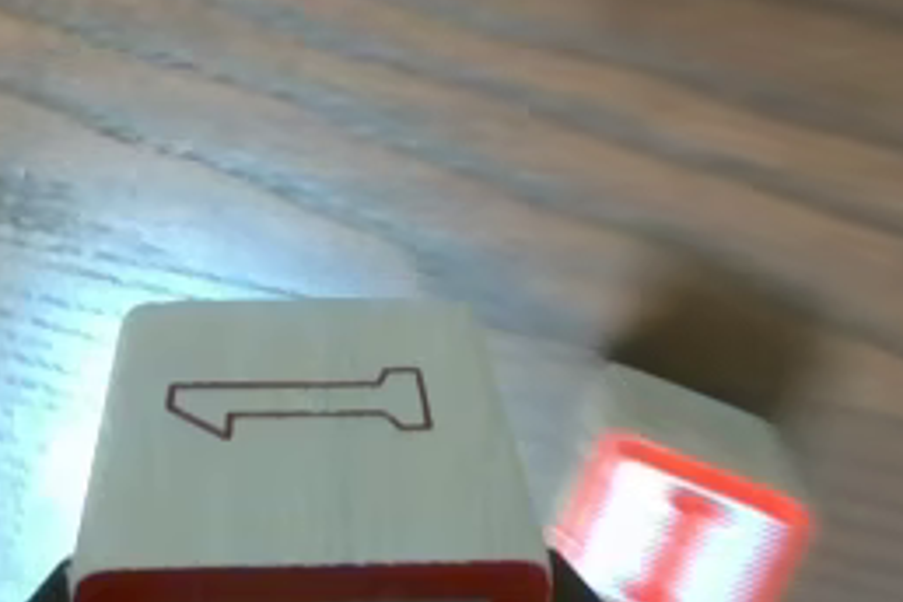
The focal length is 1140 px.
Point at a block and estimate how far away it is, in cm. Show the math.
Position in the image: (309, 561)
Opposite edges: (71, 579), (547, 579)
Apparent span = 547 - 71 = 476 px
Physical span ≈ 3.0 cm
Depth = focal length × physical span / apparent span = 1140 × 3.0 / 476 = 7.2 cm
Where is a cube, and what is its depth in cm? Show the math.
Position in the image: (680, 530)
Opposite edges: (573, 484), (793, 565)
Apparent span = √((793 - 573)² + (565 - 484)²) = 234 px
Physical span ≈ 3.2 cm
Depth = focal length × physical span / apparent span = 1140 × 3.2 / 234 = 15.6 cm
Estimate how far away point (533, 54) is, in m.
0.180
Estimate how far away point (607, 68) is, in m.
0.178
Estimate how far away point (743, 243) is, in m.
0.180
